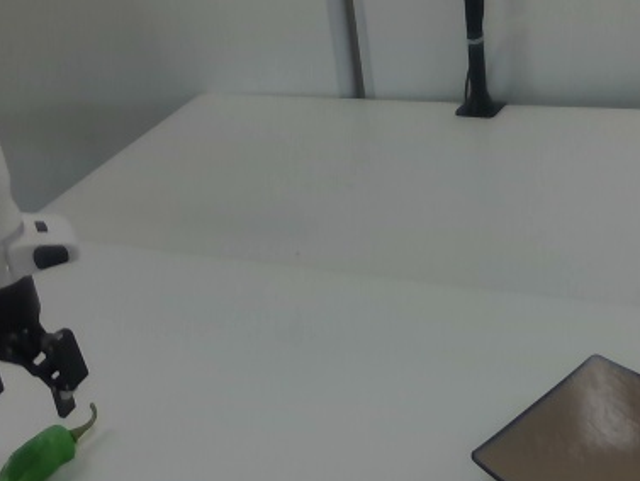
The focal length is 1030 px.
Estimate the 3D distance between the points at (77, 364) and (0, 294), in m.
0.109
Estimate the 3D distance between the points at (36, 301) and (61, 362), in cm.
6.7
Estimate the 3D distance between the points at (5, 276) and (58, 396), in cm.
15.3
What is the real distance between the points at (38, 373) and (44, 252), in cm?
13.2
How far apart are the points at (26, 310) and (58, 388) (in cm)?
9.0
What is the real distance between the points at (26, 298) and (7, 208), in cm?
9.6
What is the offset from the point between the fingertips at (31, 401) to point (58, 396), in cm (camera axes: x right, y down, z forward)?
4.0, -0.8, -3.9
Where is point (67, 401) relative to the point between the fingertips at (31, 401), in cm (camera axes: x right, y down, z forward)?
4.8, -0.3, -3.6
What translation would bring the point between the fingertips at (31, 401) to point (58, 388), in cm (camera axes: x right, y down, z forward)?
4.4, -1.8, -5.3
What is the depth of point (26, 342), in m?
1.025
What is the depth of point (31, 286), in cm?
101.3
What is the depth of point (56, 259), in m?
0.989
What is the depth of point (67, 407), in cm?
106.7
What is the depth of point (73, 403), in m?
1.075
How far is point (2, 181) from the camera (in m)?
0.937
